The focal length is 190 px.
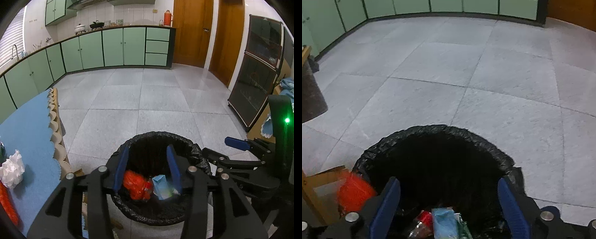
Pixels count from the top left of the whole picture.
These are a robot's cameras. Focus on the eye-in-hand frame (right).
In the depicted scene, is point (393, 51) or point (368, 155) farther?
point (393, 51)

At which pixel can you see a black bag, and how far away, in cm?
(436,133), 38.6 cm

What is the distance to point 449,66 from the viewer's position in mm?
1103

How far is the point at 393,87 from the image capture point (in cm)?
101.8

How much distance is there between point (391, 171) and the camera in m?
0.39

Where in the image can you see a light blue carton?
(446, 228)

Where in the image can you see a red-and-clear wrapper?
[421, 225]

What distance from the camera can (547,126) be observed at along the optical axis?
0.75 meters

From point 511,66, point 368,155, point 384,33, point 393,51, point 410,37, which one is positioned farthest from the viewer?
point 384,33

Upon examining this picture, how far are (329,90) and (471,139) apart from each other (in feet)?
3.81

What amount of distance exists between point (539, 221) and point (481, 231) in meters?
0.38

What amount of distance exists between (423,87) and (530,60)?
28.38 inches

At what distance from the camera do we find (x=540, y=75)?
3.277ft

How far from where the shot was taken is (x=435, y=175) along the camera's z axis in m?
0.45

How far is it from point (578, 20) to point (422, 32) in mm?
1913

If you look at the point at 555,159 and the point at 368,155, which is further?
the point at 555,159

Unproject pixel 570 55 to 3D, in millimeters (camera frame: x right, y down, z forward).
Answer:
(945, -515, 1172)

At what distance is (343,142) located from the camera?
0.78 m

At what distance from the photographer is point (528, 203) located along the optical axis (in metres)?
0.08

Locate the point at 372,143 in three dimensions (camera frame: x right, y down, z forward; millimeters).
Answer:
(-333, 101, 764)
